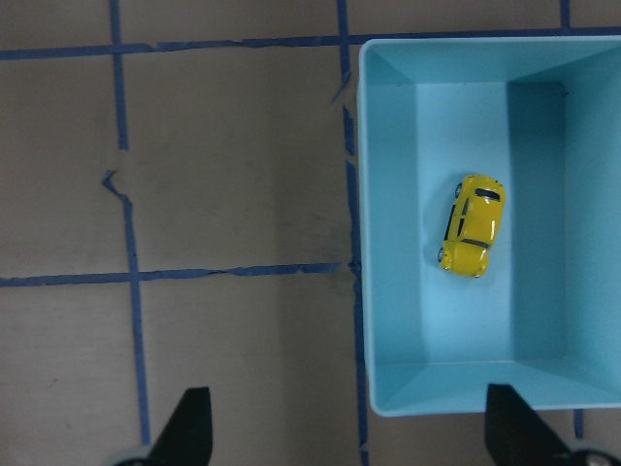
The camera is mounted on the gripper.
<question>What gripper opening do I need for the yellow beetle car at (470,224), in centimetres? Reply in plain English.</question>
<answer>Close to 4.8 centimeters.</answer>
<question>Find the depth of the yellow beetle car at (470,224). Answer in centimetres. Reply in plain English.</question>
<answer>Somewhere near 44.1 centimeters.</answer>
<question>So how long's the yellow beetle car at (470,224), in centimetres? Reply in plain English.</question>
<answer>Roughly 10.3 centimeters at its longest.</answer>
